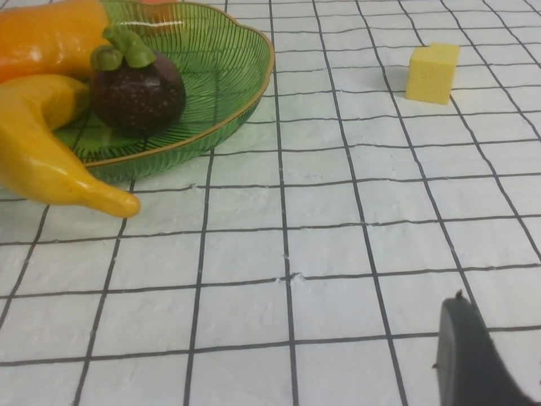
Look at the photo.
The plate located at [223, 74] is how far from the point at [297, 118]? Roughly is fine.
0.09 m
